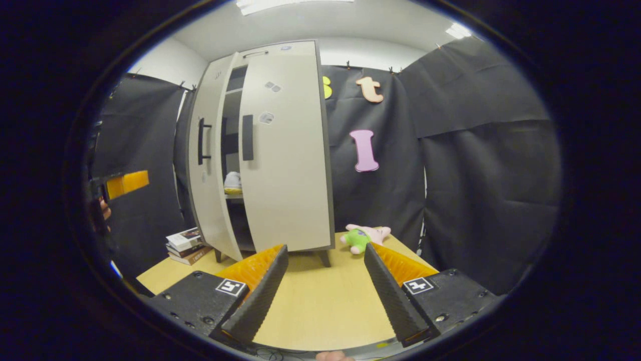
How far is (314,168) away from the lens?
482mm

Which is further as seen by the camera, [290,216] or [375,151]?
[375,151]

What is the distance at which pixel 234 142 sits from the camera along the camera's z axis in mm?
753

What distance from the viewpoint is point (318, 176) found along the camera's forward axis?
489 millimetres

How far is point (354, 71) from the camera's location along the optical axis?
1017 mm

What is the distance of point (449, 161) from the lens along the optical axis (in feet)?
2.496

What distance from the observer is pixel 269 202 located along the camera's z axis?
0.448 m

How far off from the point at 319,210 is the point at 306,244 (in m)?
0.137

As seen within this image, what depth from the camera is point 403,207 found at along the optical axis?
1.043 m

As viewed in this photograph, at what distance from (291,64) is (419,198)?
1.203 metres

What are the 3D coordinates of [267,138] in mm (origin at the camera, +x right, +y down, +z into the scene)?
(-155, -148, 427)

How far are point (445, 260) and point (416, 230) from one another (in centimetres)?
40.2

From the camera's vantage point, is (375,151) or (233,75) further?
(375,151)

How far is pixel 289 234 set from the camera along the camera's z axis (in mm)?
474

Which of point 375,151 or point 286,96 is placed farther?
point 375,151

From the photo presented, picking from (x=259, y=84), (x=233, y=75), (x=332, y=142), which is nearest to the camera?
(x=259, y=84)

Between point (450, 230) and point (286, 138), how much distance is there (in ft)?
3.800

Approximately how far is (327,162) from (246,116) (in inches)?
11.44

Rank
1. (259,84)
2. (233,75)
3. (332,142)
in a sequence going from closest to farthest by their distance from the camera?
1. (259,84)
2. (233,75)
3. (332,142)

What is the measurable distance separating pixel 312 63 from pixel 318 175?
482 millimetres

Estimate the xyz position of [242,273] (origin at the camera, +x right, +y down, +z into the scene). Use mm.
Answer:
(-57, 72, 89)

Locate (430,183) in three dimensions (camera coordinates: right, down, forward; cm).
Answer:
(77.7, -0.4, 96.4)

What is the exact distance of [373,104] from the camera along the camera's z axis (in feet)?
3.303
